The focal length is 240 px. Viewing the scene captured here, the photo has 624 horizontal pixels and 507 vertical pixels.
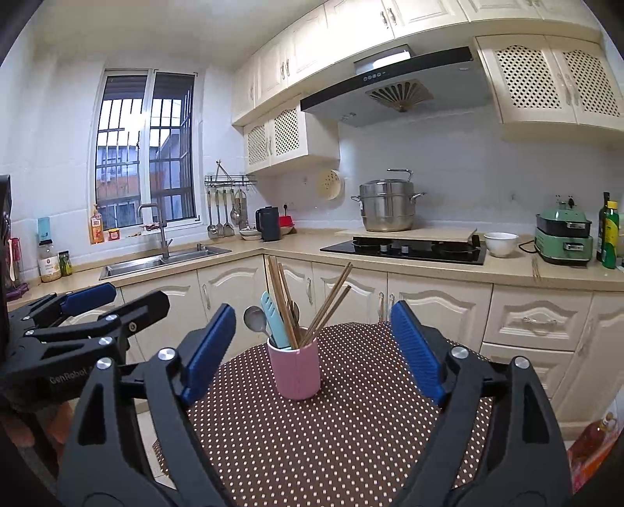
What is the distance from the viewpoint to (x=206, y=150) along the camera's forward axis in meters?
1.671

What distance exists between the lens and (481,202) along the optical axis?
3.351ft

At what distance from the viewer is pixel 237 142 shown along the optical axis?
6.074 ft

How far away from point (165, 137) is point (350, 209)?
1.547 meters

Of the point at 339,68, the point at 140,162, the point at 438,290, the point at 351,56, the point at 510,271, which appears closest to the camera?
the point at 510,271

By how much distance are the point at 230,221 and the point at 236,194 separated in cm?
22.9

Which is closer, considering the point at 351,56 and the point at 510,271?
the point at 510,271

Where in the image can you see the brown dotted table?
[332,437]

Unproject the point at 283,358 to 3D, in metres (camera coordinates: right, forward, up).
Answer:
(-0.045, 0.332, -0.176)

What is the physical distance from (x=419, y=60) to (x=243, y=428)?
1.173 m

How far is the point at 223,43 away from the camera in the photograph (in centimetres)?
131.2

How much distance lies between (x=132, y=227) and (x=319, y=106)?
147.0 cm

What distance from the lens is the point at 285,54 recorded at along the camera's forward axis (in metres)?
1.232

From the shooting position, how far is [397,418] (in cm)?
27.4

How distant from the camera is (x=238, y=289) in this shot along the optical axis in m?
1.321

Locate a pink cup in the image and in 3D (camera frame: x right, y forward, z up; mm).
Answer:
[298, 373], at (-22, 336, -205)

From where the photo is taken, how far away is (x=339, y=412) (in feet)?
1.009

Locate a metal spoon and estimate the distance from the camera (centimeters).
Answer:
[256,318], 36.8 centimeters

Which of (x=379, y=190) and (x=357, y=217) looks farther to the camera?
(x=357, y=217)

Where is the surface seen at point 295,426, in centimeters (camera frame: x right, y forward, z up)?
(-2.7, 28.3, -27.7)

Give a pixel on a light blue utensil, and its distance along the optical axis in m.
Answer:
(275,320), 0.381 m
